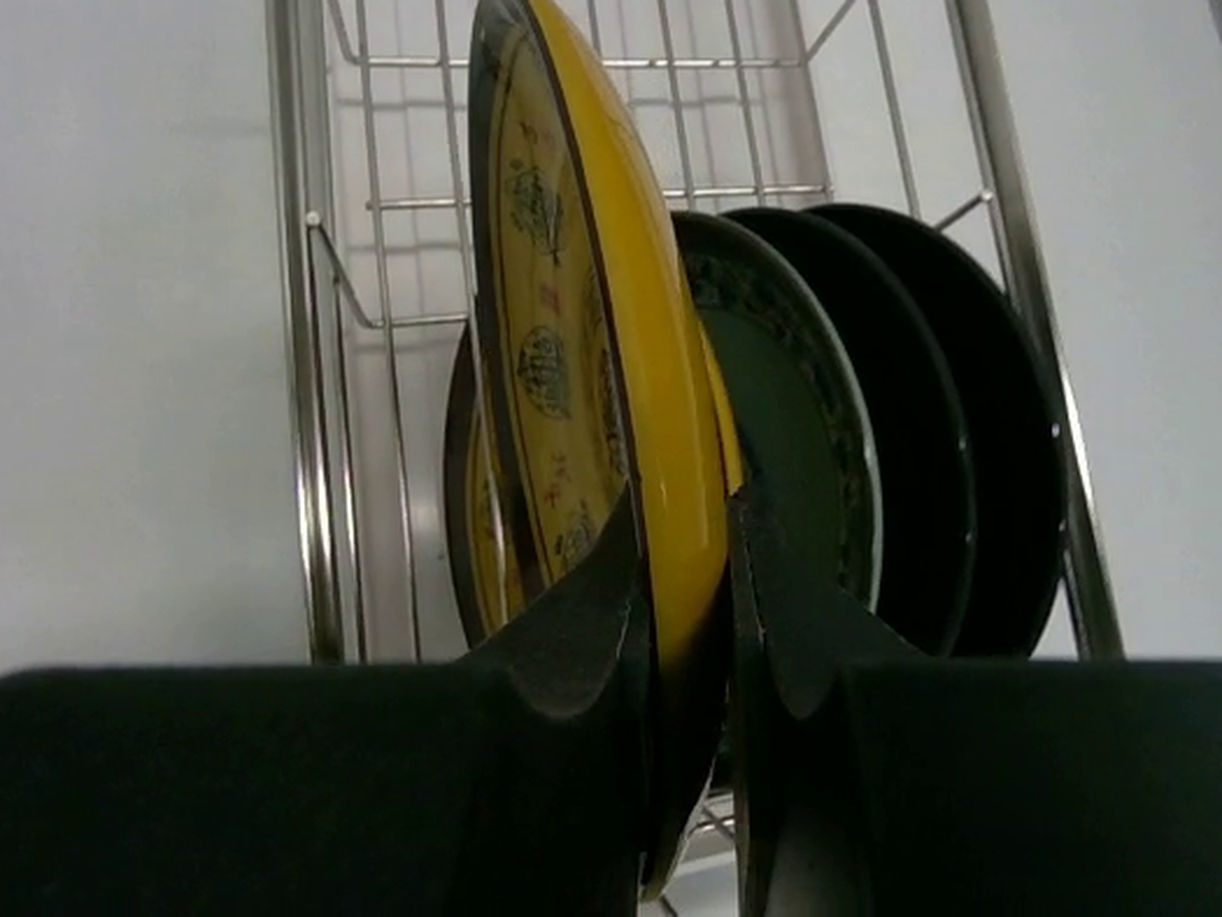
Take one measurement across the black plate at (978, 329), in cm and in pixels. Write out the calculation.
Actual size ~ 10.6 cm
Edge pixels: (902, 214), (1039, 634)
Size in pixels = sqrt((1039 - 902)**2 + (634 - 214)**2) = 442 px
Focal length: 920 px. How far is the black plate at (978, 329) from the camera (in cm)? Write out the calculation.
Distance from the camera = focal length * actual size / size in pixels = 920 * 10.6 / 442 = 22.1 cm
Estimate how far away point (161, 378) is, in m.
0.30
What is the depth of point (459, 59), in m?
0.34
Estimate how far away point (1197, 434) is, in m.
0.41
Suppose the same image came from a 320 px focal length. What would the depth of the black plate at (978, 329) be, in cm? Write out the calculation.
Distance from the camera = focal length * actual size / size in pixels = 320 * 10.6 / 442 = 7.7 cm
